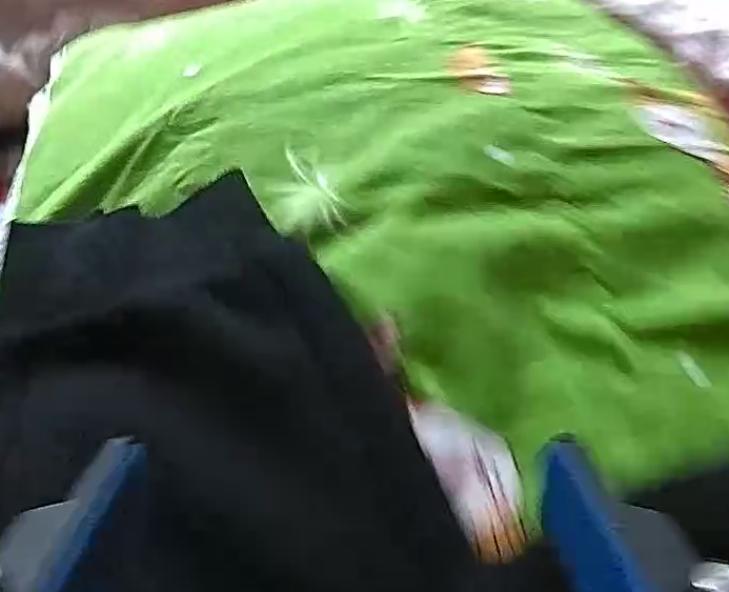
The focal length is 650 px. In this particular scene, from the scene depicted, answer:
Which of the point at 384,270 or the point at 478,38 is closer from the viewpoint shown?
the point at 384,270

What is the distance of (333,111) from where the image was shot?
345mm

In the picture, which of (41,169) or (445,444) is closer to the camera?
(445,444)

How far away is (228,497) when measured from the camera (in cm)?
21.7

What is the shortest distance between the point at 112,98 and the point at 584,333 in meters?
0.328

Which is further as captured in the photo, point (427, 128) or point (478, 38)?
point (478, 38)

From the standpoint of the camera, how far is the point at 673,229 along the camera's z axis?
1.009 ft

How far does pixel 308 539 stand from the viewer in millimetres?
211

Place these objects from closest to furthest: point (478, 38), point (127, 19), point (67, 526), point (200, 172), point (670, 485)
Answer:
point (67, 526) < point (670, 485) < point (200, 172) < point (478, 38) < point (127, 19)

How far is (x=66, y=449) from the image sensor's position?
22.1cm

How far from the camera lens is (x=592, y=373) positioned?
26.6 centimetres

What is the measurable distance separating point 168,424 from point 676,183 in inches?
11.06

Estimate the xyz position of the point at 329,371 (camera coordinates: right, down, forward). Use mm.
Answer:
(-13, 29, 248)

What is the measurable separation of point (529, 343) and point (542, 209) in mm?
72

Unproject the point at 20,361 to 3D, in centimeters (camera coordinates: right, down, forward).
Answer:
(-14.3, 2.8, 24.4)

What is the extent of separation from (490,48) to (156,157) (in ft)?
0.713

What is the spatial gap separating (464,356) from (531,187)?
100 millimetres

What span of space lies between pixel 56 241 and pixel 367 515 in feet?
0.641

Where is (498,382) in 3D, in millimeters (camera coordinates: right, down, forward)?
(54, 35, 261)

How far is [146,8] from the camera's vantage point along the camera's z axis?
64.9 centimetres

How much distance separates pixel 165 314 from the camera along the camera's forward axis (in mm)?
255

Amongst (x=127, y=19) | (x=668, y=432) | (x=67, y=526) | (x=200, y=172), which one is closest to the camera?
(x=67, y=526)

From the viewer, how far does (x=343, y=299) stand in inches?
10.61
